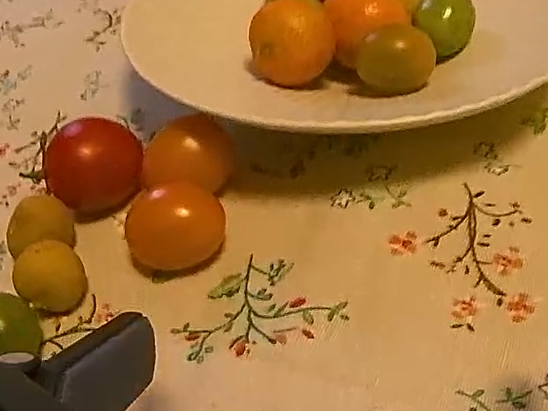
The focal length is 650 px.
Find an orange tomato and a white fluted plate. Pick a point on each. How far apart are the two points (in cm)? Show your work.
Orange tomato: at (190, 150), depth ≈ 23.1 cm
White fluted plate: at (186, 20), depth ≈ 29.1 cm
Difference across the image ≈ 6.5 cm
Depth difference = 29.1 - 23.1 = 6.0 cm
Straight-line distance = sqrt(difference across the image^2 + depth difference^2) = sqrt(6.5^2 + 6.0^2) = 8.8 cm
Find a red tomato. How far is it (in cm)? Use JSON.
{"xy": [93, 158], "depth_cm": 22.9}
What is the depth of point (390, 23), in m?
0.254
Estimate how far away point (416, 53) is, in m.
0.248
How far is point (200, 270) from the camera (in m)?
0.217
